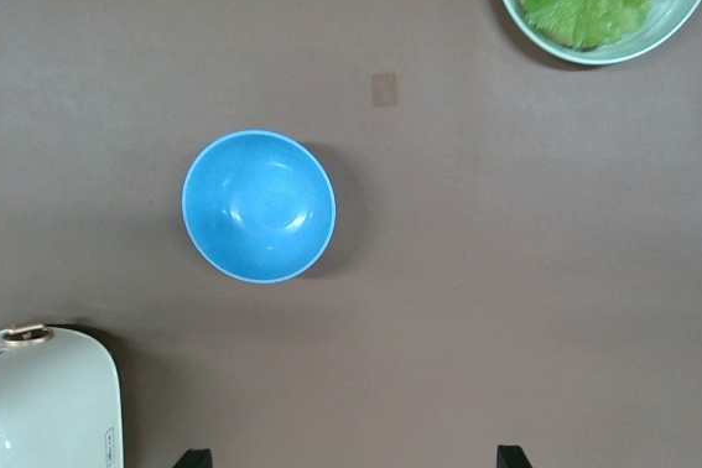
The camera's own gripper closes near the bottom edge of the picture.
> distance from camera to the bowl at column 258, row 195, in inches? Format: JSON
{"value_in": 18.3}
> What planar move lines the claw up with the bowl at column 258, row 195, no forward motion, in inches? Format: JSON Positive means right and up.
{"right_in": -4.6, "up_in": 4.5}
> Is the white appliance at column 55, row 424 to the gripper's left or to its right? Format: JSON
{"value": "left"}
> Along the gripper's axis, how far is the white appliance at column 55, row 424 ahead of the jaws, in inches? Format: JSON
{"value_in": 9.3}
